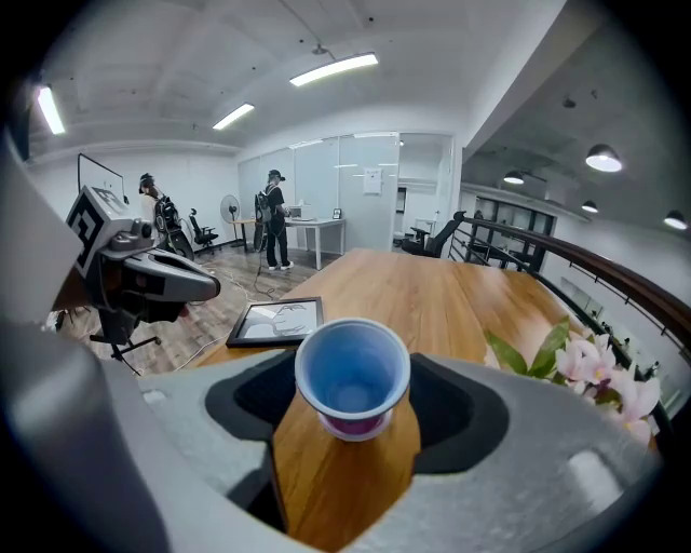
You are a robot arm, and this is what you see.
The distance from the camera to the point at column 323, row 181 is three hundred three centimetres.
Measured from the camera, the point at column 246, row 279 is two hundred twenty-seven centimetres away.
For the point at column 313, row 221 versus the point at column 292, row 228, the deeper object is the point at column 292, row 228.
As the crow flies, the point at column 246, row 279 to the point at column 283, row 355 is two hundred sixty-nine centimetres.
